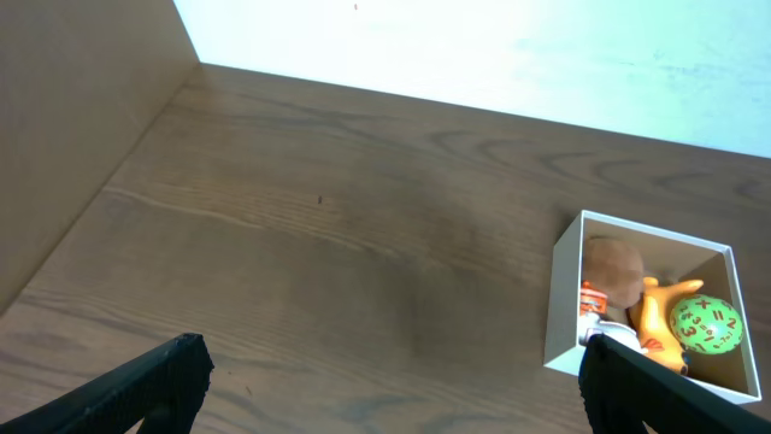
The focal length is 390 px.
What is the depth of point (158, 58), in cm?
70.5
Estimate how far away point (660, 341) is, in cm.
45.8
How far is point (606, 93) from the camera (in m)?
0.670
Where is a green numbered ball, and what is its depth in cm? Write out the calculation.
Pixel: (705, 320)
Edges: (706, 295), (706, 353)
Size in pixels = 353 - 295 = 58 px
True size ~ 6.4 cm
Depth = focal length * true size / size in pixels = 390 * 6.4 / 58 = 43.0 cm
